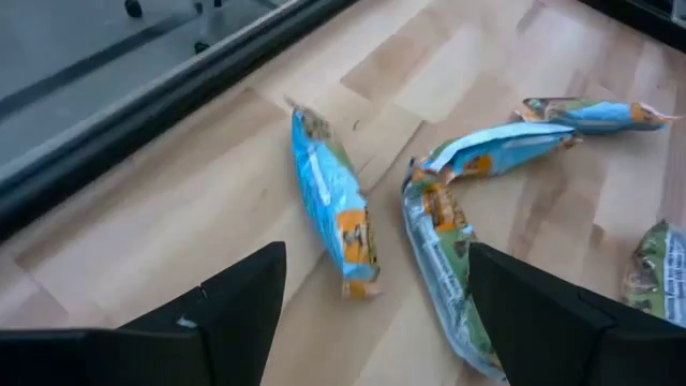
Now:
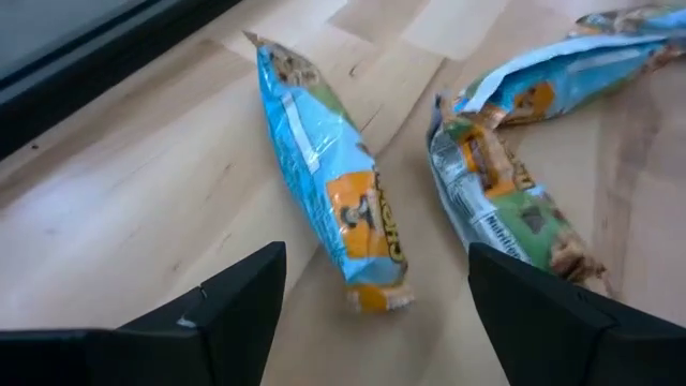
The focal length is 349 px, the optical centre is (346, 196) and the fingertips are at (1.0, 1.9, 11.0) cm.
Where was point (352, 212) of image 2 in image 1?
[350, 235]
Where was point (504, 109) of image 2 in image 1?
[456, 171]
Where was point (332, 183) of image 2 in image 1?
[339, 216]
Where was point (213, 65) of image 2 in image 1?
[255, 109]
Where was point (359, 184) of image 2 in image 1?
[355, 218]
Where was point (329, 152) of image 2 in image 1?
[338, 194]
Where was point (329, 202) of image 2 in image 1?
[336, 227]
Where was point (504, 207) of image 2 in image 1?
[444, 239]
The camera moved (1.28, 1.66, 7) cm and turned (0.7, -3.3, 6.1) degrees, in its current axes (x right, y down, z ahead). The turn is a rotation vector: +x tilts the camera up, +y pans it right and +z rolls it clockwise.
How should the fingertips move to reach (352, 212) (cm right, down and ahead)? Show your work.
Same point in image 1: (350, 235)
Lens distortion: small
With the camera's turn undone = (350, 235) rotated by (-0.7, 3.3, -6.1) degrees = (374, 238)
Parallax in y = 238 - 212 = 26 px
Pixels from centre = 238 - 196 = 42 px
Depth = (focal length * move down - pixels from centre * move ahead) / parallax = (349 * 1.66 - 42 * 7) / 26 = (579.34 - 294) / 26 = 285.34 / 26 = 11.0 cm
Right of the camera = (x - centre x) * depth / focal length = (352 - 346) * 11.0 / 349 = 0.2 cm
Down from the camera = (y - centre y) * depth / focal length = (212 - 196) * 11.0 / 349 = 0.5 cm
Offset = (right, down, depth) - fingertips = (0.2, 0.5, 11.0) - (1.0, 1.9, 11.0) = (-0.8, -1.4, 0.0) cm
Between the fingers? maybe
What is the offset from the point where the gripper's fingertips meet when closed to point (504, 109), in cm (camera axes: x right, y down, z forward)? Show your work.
Same point in image 1: (456, 171)
Lens distortion: small
With the camera's turn undone = (456, 171) rotated by (-0.7, 3.3, -6.1) degrees = (475, 162)
Parallax in y = 162 - 109 = 53 px
Pixels from centre = 162 - 196 = -34 px
Depth = (focal length * move down - pixels from centre * move ahead) / parallax = (349 * 1.66 - (-34) * 7) / 53 = (579.34 - (-238)) / 53 = 817.34 / 53 = 15.4 cm
Right of the camera = (x - centre x) * depth / focal length = (504 - 346) * 15.4 / 349 = 7.0 cm
Down from the camera = (y - centre y) * depth / focal length = (109 - 196) * 15.4 / 349 = -3.8 cm
Offset = (right, down, depth) - fingertips = (7.0, -3.8, 15.4) - (1.0, 1.9, 11.0) = (6.0, -5.7, 4.4) cm
Between the fingers? no
